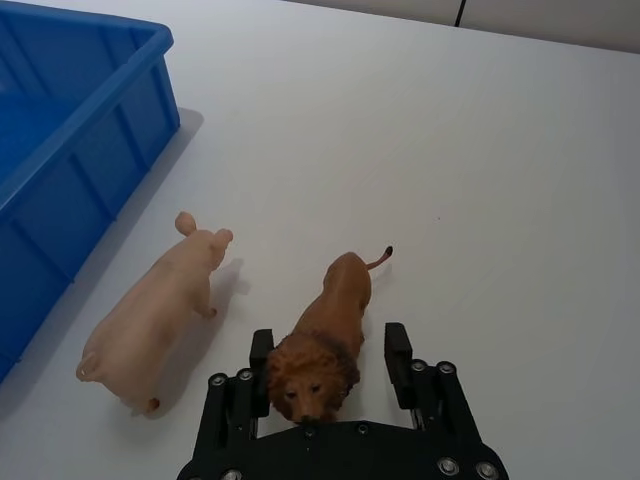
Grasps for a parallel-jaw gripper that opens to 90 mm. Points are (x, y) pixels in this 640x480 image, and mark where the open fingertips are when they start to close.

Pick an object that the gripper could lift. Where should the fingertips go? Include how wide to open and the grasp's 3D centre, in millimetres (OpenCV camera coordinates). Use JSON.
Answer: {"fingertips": [[124, 281], [235, 354]], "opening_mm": 73, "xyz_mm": [-70, 37, 194]}

